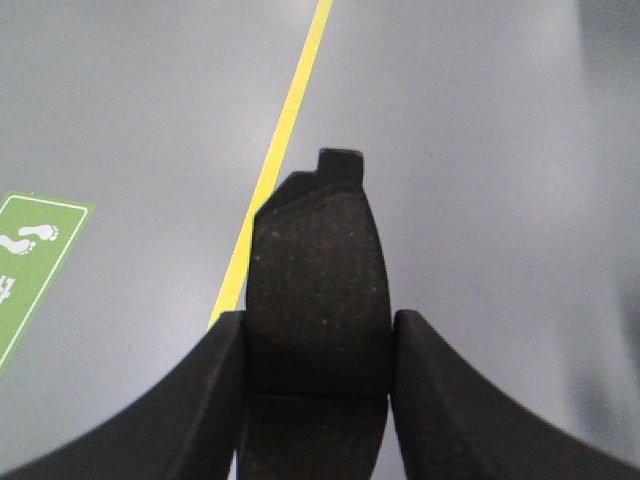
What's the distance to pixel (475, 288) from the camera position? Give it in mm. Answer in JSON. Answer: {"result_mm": 1247}
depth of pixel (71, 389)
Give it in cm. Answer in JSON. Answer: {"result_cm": 111.8}
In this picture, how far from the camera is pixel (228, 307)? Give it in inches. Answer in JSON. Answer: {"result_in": 47.4}
